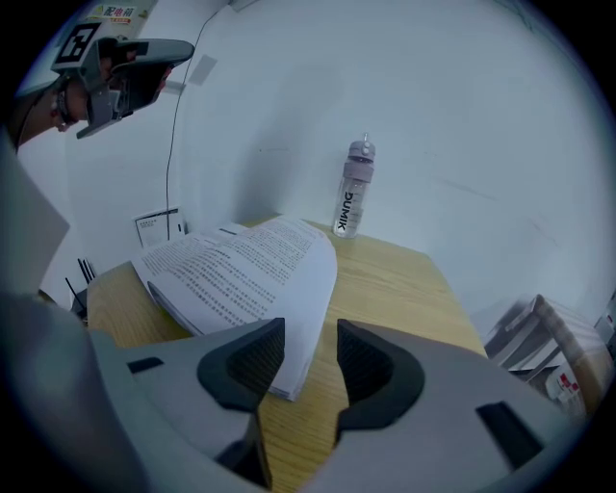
Operator: Please report the distance between the lens and pixel <359, 233>.
Robot: 0.492 meters
Operator: Pixel <208, 189> — depth?
Robot: 0.733 meters
Operator: If you stretched a string from pixel <380, 332> straight to the bottle at <356, 188>, how long would it be?
Robot: 0.376 meters
Operator: I need to know: is pixel <380, 332> over 0.14 meters from the camera?
Robot: no
Operator: I'd like to know how much farther pixel <324, 229> is than pixel <405, 311> from where the camera is.
Robot: 0.293 meters
Operator: which of pixel <217, 191> and pixel <349, 117> does the camera see from farther away
Robot: pixel <217, 191>
